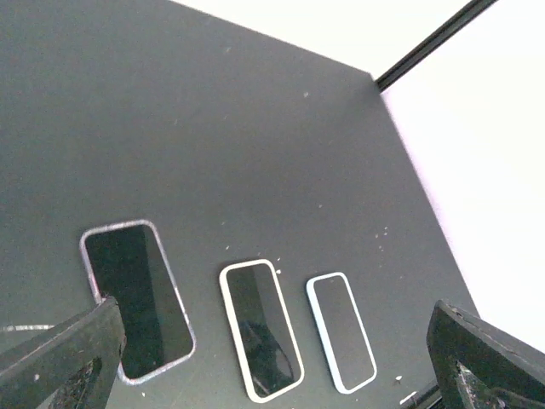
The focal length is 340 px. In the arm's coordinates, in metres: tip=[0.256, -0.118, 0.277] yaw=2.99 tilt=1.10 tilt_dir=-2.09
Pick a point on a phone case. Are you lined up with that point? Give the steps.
Phone case: pixel (120, 227)
Where the gripper would land, going straight down: (94, 375)
Offset right in the image ≈ -0.011 m, ignoring height (the point only appears right of the landing spot because of the viewpoint)
Offset up in the image ≈ 0.139 m
Image right, in the arm's axes = (cos(yaw), sin(yaw)) = (cos(2.99), sin(2.99)) = (-0.989, 0.151)
Image up, in the arm's axes = (-sin(yaw), cos(yaw)) = (-0.151, -0.989)
Move = offset right · image right + offset up · image up = -0.011 · (-0.989, 0.151) + 0.139 · (-0.151, -0.989) = (-0.010, -0.139) m
New position = tip + move = (0.256, -0.118) + (-0.010, -0.139) = (0.246, -0.257) m
Length of the move = √((-0.010)² + (-0.139)²) = 0.139 m
Lined up (within 0.02 m)? 0.139 ≥ 0.02, so no
